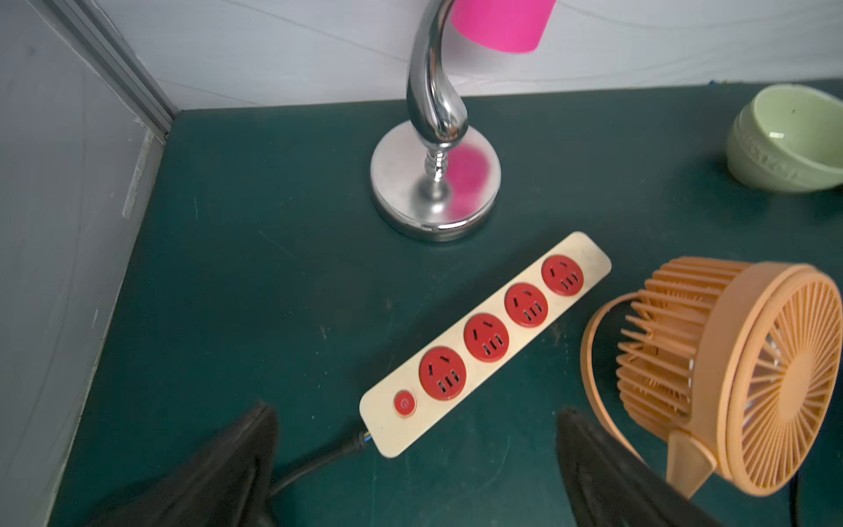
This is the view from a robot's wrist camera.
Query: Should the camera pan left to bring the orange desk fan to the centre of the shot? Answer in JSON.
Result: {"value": "no"}
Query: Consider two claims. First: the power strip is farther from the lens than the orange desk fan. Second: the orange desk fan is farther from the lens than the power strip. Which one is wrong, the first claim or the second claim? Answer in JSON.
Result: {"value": "the second claim"}
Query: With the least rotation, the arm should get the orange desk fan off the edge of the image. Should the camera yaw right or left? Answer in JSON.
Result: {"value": "left"}
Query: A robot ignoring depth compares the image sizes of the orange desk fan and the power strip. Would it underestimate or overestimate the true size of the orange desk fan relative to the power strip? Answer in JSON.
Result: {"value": "overestimate"}
